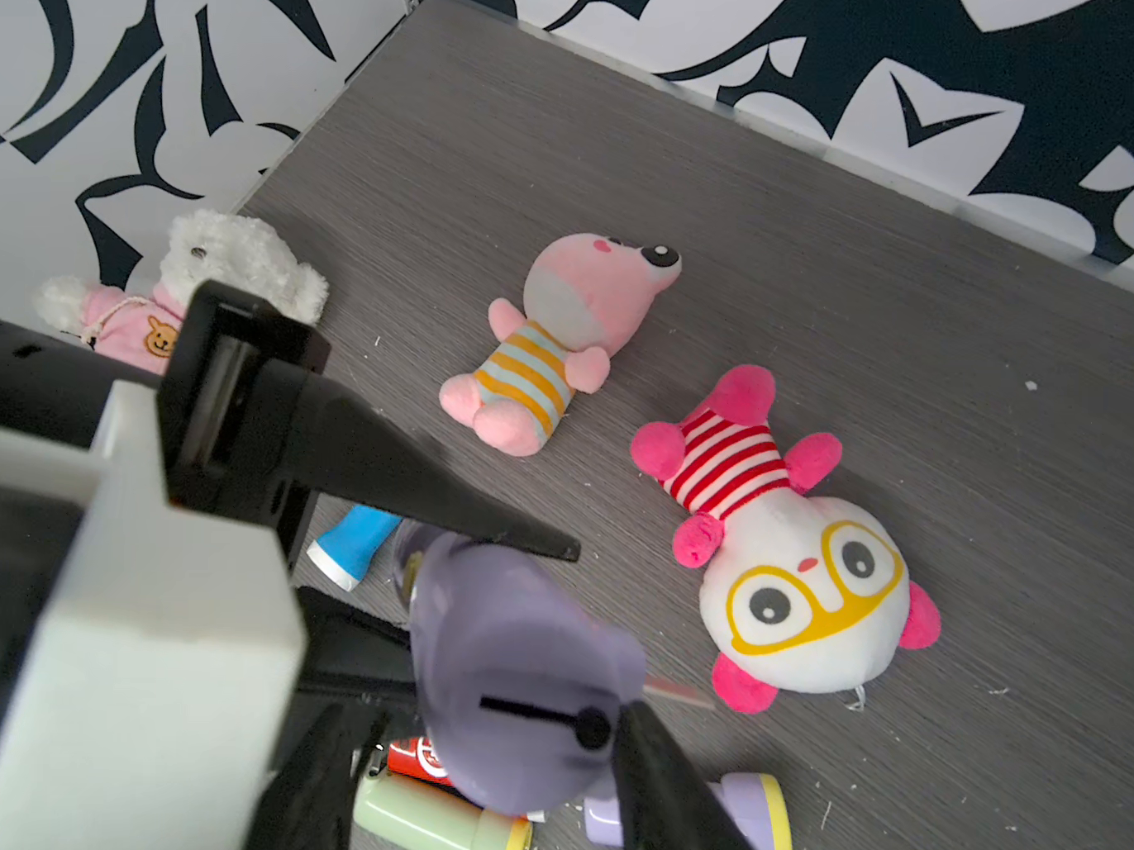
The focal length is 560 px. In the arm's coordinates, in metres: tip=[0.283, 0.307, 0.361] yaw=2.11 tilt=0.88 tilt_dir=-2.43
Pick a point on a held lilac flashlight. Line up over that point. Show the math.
Held lilac flashlight: pixel (506, 665)
Where the gripper would land: (501, 727)
Gap right in the image ≈ 0.001 m
Gap up in the image ≈ 0.009 m
Image right, in the arm's axes = (cos(yaw), sin(yaw)) = (cos(2.11), sin(2.11)) = (-0.513, 0.858)
Image up, in the arm's axes = (-sin(yaw), cos(yaw)) = (-0.858, -0.513)
Move = gap right × image right + gap up × image up = 0.001 × (-0.513, 0.858) + 0.009 × (-0.858, -0.513) = (-0.008, -0.004) m
New position = tip + move = (0.283, 0.307) + (-0.008, -0.004) = (0.275, 0.303) m
Distance to move = √((-0.008)² + (-0.004)²) = 0.009 m
Already lined up (within 0.02 m)? 0.009 < 0.02, so yes
